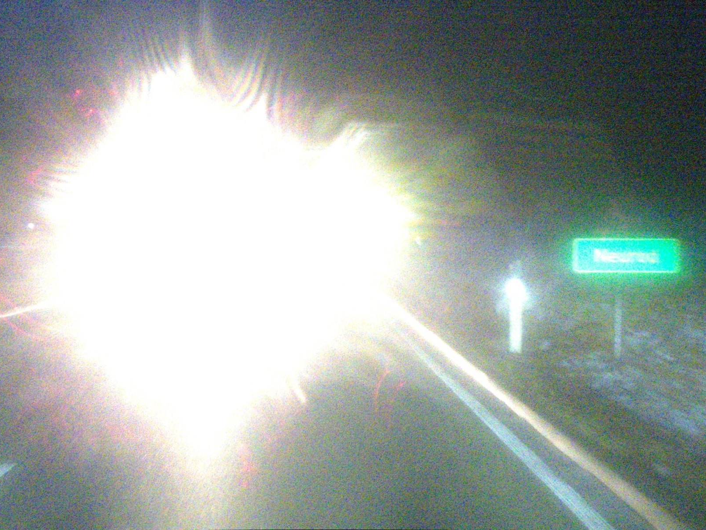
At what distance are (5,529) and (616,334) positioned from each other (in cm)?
903

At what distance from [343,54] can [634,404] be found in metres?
51.7

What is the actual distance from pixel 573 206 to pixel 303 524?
8334mm

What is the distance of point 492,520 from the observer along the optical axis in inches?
322

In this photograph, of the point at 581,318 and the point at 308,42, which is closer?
the point at 581,318

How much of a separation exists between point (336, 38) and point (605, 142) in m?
51.1

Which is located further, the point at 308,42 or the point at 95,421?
the point at 308,42

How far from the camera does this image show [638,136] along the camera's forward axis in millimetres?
15530

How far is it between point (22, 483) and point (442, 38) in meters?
58.1

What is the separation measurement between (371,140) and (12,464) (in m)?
57.0

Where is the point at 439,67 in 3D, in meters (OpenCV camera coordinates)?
(3.75, -8.53, 65.88)

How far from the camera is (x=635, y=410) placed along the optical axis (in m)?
15.4

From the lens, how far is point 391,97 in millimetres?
66100

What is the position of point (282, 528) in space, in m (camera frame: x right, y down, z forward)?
(-0.36, 1.34, 7.74)

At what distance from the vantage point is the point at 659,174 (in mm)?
15497

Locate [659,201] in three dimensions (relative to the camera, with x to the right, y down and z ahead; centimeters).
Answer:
(313, -65, 1549)

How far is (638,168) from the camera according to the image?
15510 millimetres

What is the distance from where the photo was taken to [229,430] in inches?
460

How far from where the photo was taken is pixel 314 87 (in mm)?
66082

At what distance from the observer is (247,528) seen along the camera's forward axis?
7785mm

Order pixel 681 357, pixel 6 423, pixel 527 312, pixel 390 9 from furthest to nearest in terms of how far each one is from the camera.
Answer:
pixel 390 9 → pixel 527 312 → pixel 681 357 → pixel 6 423

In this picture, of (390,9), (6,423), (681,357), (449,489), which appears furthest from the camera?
(390,9)

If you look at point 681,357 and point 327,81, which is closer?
point 681,357
